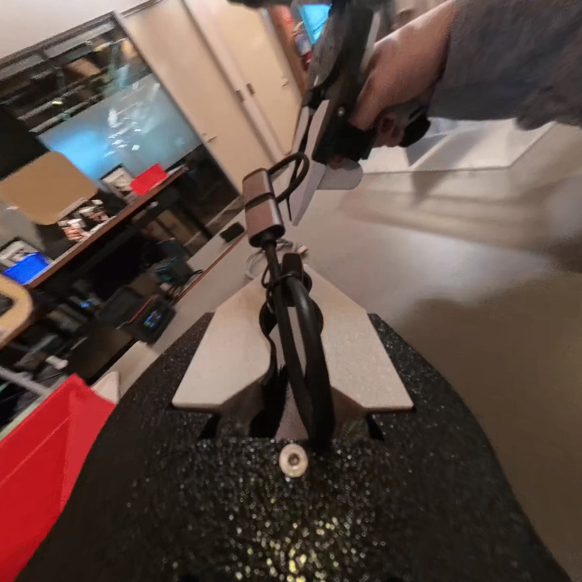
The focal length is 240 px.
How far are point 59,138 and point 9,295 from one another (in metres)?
3.759

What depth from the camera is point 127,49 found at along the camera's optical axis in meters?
3.015

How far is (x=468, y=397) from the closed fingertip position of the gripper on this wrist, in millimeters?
139

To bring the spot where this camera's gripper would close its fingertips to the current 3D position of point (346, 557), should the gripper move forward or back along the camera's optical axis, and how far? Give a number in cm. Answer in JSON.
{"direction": "back", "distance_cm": 11.3}

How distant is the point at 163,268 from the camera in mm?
537

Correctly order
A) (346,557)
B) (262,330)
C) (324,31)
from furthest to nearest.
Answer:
(324,31), (262,330), (346,557)

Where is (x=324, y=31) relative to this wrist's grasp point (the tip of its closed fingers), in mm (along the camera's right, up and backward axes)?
(27, 191, -43)

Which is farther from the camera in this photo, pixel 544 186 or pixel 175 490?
pixel 544 186

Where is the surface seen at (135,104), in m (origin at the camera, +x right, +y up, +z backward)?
(-2.013, 2.404, -3.152)

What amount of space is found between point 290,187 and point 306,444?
21.2 cm

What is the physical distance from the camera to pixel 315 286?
0.112m

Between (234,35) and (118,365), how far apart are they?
5.177 meters

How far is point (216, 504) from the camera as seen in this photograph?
0.143 feet

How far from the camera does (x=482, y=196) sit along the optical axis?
0.268 metres

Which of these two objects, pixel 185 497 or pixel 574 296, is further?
pixel 574 296

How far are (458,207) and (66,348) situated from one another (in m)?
0.730

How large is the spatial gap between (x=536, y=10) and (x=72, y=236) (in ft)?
7.573

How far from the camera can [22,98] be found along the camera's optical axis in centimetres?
258.9

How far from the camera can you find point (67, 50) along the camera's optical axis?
272.0cm

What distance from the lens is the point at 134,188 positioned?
5.908 ft

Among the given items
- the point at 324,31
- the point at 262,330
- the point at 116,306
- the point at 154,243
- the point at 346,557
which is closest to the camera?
the point at 346,557

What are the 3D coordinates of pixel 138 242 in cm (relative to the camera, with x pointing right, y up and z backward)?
(-96.8, 30.8, -155.5)

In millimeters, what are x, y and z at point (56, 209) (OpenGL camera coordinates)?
(-1227, 427, -1276)

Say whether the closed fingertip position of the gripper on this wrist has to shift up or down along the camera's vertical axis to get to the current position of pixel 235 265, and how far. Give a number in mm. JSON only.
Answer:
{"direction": "up", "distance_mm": 36}

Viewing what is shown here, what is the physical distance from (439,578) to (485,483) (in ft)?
0.073

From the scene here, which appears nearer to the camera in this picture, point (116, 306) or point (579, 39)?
point (579, 39)

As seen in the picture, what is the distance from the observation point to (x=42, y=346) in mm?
2156
